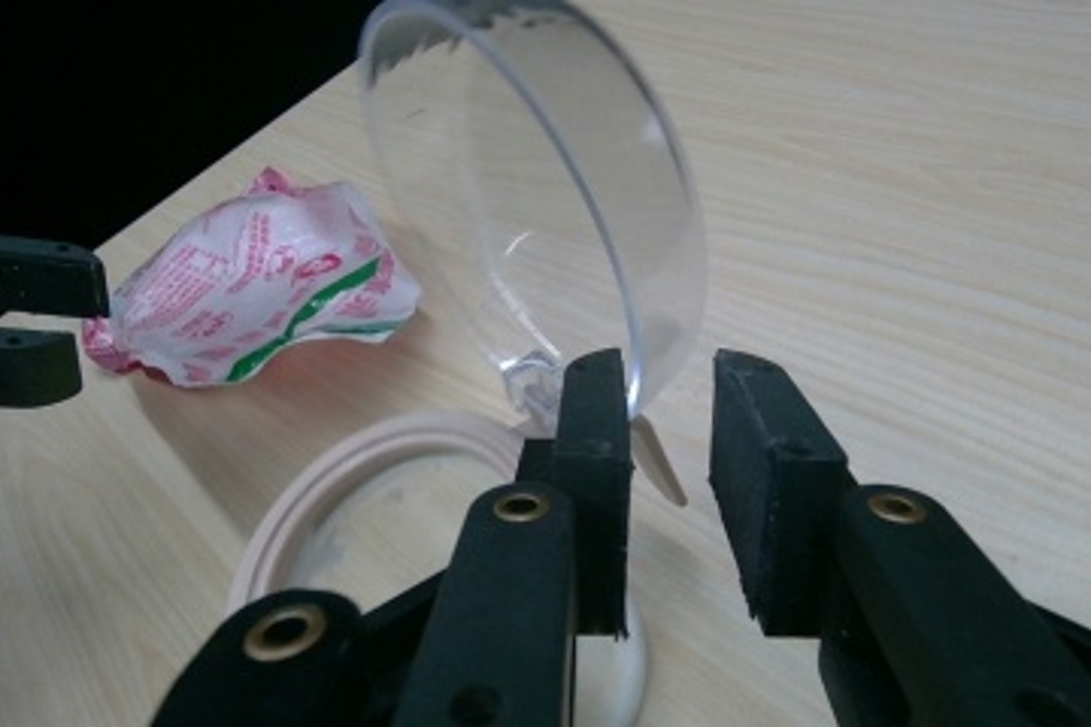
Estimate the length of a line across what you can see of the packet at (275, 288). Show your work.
Actual size ≈ 12.2 cm
Opposite edges: (159, 368), (374, 221)
Size in pixels = √((374 - 159)² + (368 - 221)²) = 260 px
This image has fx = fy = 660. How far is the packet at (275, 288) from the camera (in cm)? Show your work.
Depth = focal length × actual size / size in pixels = 660 × 12.2 / 260 = 31.0 cm
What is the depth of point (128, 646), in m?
0.25
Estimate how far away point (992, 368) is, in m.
0.24
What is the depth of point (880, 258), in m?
0.28
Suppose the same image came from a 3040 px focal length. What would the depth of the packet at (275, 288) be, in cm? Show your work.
Depth = focal length × actual size / size in pixels = 3040 × 12.2 / 260 = 142.6 cm
